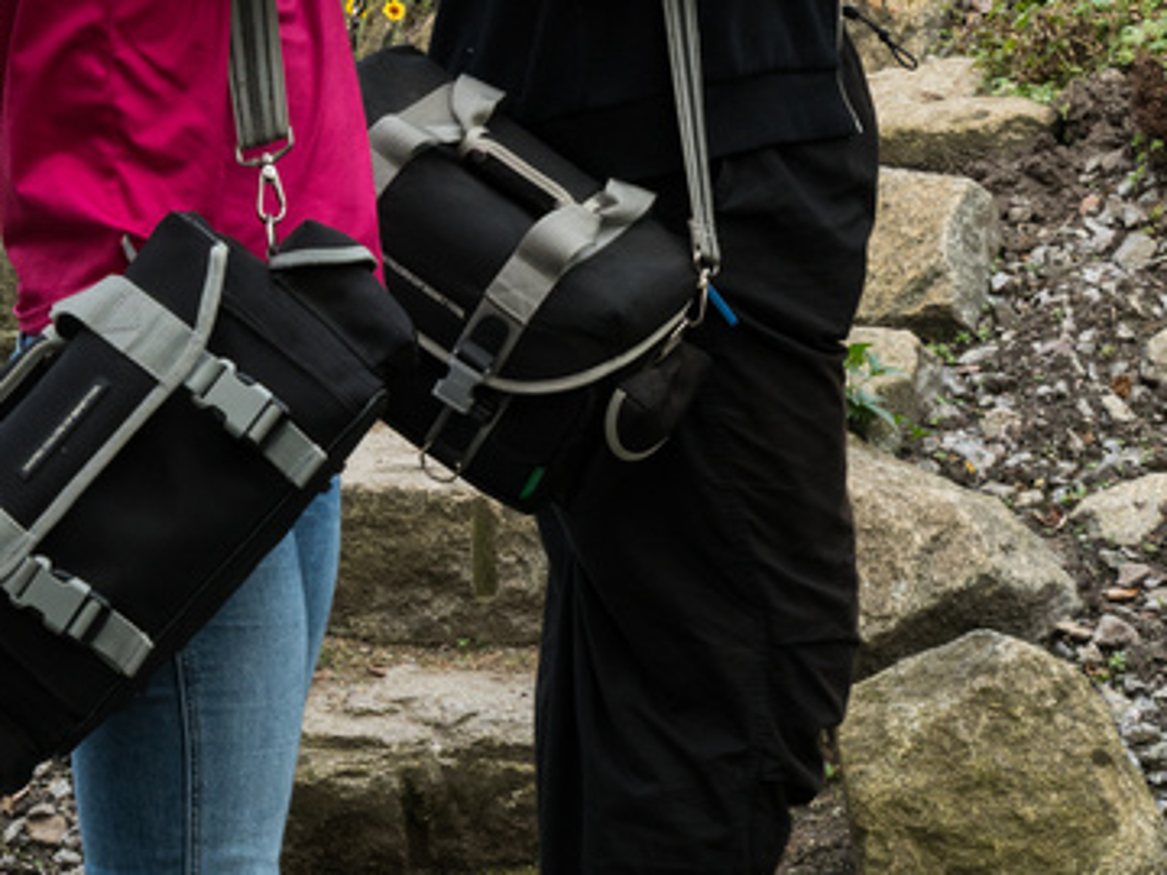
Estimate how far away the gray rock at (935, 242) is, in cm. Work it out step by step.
Edge pixels: (947, 174), (920, 335)
Physical size ≈ 30.6 cm
Size in pixels = √((947 - 920)² + (335 - 174)²) = 163 px
Focal length ≈ 2860 px
Distance from the camera = focal length × physical size / size in pixels = 2860 × 30.6 / 163 = 536.9 cm
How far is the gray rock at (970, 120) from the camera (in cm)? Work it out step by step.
Edge pixels: (868, 87), (1061, 116)
Physical size ≈ 39.7 cm
Size in pixels = √((1061 - 868)² + (116 - 87)²) = 195 px
Distance from the camera = focal length × physical size / size in pixels = 2860 × 39.7 / 195 = 582.3 cm
